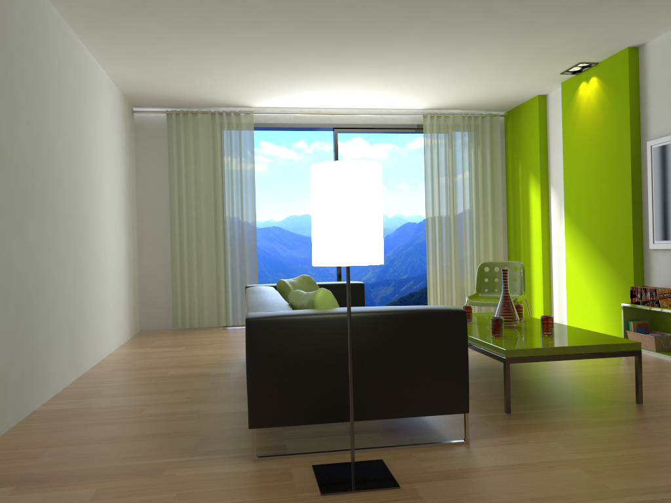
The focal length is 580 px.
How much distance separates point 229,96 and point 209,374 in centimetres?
338

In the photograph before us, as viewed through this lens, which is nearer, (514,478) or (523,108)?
(514,478)

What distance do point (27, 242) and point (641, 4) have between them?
4471 millimetres

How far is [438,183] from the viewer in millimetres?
7340

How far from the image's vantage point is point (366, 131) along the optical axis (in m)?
7.36

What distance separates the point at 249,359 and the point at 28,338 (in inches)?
65.7

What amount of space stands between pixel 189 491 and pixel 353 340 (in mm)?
897

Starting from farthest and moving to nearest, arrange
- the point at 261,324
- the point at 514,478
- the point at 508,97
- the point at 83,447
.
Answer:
1. the point at 508,97
2. the point at 83,447
3. the point at 261,324
4. the point at 514,478

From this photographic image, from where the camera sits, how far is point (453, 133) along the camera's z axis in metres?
7.35

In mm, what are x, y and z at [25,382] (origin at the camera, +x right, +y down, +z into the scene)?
(-1769, 749, 3313)

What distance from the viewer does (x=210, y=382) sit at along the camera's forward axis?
13.4ft

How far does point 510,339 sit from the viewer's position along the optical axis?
346 centimetres

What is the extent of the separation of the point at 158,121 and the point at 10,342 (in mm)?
4348

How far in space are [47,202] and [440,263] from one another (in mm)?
4792

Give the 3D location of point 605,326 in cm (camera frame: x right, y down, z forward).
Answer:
(259, 72, 557)

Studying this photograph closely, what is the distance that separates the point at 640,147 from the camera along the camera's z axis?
16.9 feet

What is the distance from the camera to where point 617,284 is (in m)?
5.38

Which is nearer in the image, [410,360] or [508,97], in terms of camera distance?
[410,360]

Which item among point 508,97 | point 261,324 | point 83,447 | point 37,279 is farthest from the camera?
point 508,97

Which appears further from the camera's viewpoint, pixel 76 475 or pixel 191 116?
pixel 191 116

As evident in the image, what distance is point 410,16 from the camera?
4344mm

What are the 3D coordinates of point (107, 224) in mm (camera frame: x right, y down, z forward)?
(-2118, -253, 5406)

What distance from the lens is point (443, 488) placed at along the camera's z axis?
218cm
